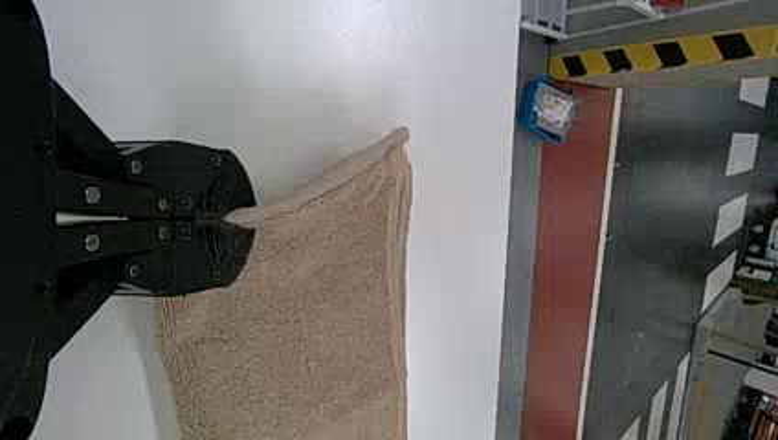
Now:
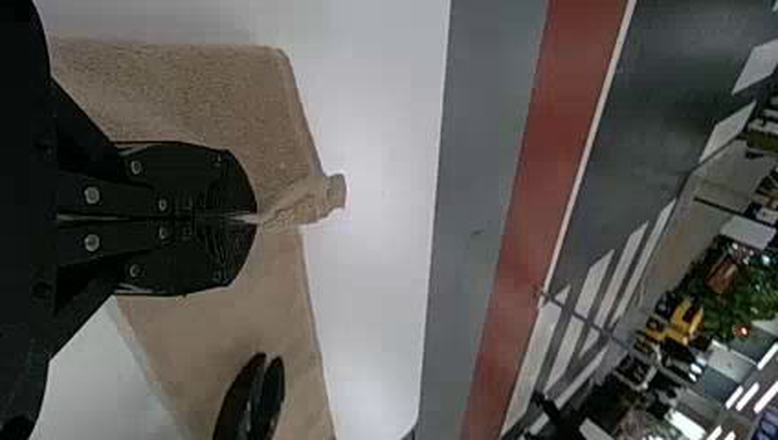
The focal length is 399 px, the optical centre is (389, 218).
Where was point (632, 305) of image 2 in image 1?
out of view
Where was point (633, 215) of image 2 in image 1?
[653, 370]
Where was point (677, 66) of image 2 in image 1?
[660, 228]
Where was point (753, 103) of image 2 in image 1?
[734, 253]
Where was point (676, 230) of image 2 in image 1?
[698, 384]
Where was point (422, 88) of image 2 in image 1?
[480, 380]
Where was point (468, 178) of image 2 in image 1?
hidden
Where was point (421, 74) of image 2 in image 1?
[478, 368]
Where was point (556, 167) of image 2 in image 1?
[567, 334]
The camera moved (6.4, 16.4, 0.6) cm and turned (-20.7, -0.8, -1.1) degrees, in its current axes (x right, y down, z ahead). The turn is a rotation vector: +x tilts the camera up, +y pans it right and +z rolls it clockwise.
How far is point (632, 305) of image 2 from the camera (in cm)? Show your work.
Match in image 1: out of view, so can't triangulate
Depth by eye ≈ 684.6 cm
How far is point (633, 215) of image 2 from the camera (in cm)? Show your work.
Match in image 1: (653, 370)
Lens distortion: small
Without the rotation = (653, 370) rotated by (20.7, 0.8, 1.1) degrees = (641, 224)
Parallax in y = 224 − 215 = 9 px, too small to triangulate
Depth by eye ≈ 453.9 cm
